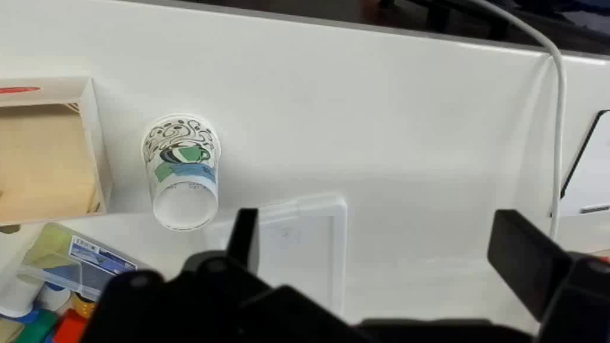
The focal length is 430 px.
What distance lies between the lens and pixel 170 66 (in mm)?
443

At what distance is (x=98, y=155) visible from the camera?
431mm

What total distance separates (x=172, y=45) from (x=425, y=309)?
63.1 cm

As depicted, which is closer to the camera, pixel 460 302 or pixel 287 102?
pixel 287 102

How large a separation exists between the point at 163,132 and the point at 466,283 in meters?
0.603

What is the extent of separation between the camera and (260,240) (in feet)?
1.950

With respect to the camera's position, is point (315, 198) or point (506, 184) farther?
point (506, 184)

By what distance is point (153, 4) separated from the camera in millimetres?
413

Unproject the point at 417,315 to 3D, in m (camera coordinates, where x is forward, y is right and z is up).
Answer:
(0.797, 0.206, -0.265)

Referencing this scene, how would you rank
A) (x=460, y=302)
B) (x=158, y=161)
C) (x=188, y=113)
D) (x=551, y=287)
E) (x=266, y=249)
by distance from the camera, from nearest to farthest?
(x=551, y=287), (x=158, y=161), (x=188, y=113), (x=266, y=249), (x=460, y=302)

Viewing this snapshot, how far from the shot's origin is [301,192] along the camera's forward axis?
0.575 meters

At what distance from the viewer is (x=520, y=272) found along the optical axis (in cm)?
14.1

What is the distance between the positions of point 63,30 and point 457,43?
0.428m

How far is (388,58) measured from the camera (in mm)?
509

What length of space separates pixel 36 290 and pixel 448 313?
68.1 cm

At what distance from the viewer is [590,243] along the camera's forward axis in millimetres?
824

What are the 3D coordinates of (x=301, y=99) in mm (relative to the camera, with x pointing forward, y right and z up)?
(504, -4, 85)

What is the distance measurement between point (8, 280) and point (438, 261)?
614 millimetres

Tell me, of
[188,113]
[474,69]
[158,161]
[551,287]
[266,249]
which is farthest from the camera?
[266,249]

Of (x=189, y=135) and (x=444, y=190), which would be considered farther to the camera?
(x=444, y=190)

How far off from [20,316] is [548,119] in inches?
28.80

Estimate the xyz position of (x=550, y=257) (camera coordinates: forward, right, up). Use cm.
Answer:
(12.7, 7.1, -2.5)

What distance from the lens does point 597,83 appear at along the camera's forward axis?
61.8 cm
